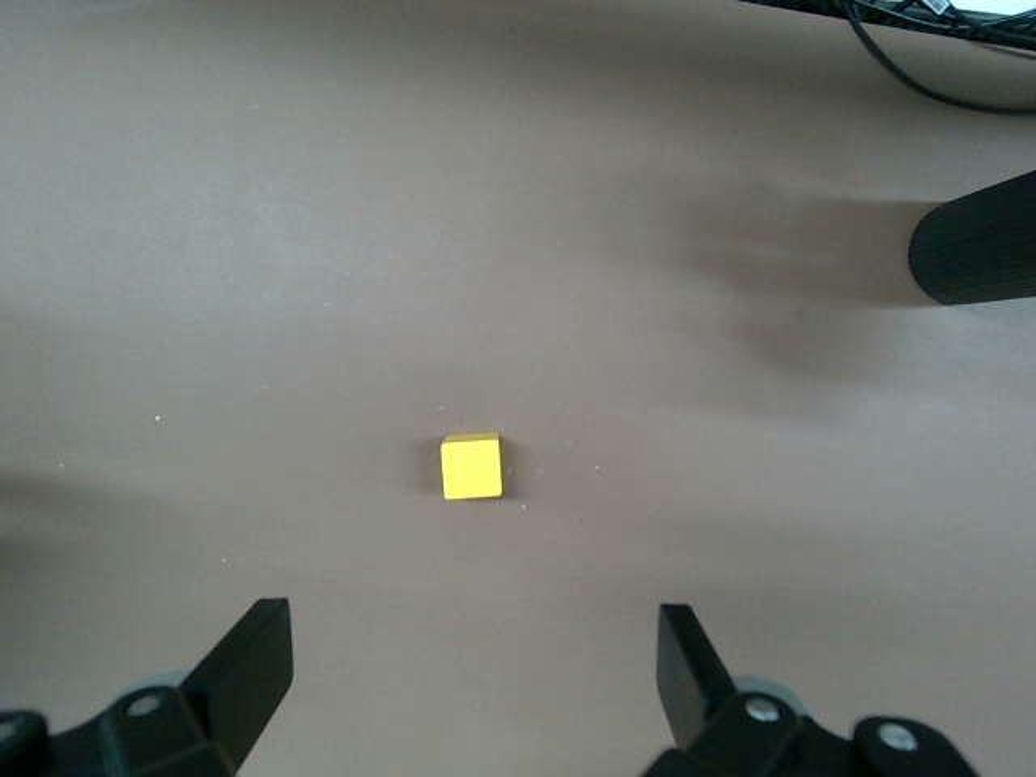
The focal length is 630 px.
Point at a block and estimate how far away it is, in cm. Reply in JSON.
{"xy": [471, 468], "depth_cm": 53.7}
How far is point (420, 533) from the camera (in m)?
0.589
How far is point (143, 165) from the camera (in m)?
0.564
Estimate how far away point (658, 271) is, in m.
0.574
